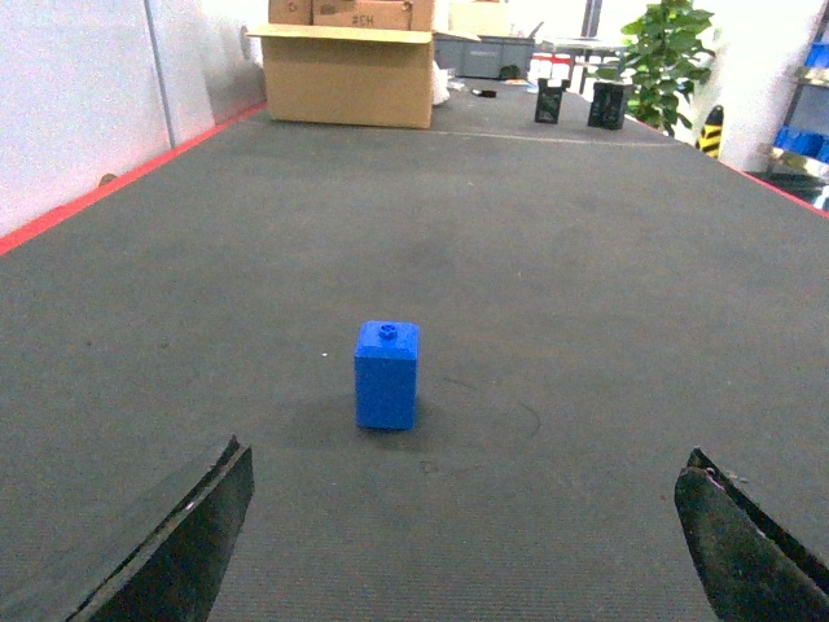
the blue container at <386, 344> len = 8.1 cm
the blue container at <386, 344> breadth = 4.3 cm
